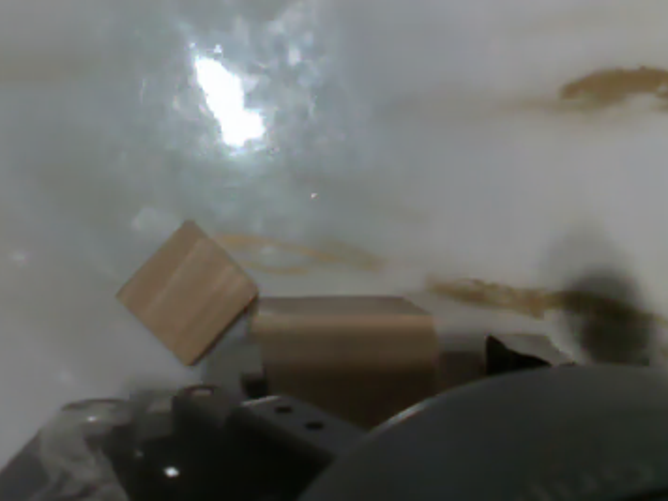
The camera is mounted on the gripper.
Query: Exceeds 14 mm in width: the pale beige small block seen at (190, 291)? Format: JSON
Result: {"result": true}
